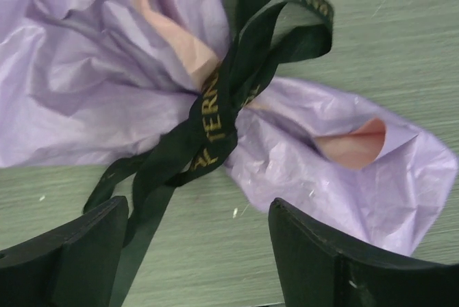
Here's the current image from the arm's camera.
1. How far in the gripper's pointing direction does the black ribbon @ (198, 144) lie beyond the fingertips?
Estimated 0.045 m.
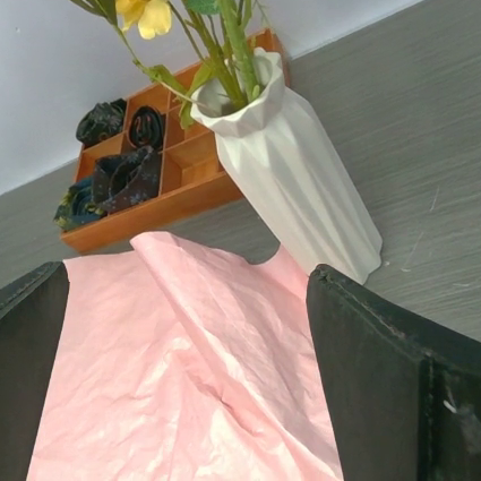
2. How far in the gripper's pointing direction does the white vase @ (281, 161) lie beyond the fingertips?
Estimated 0.166 m.
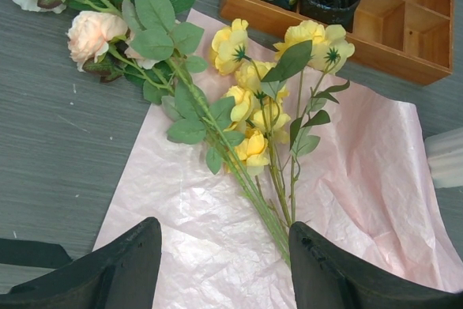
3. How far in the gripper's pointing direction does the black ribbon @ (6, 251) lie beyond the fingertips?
Estimated 0.084 m.
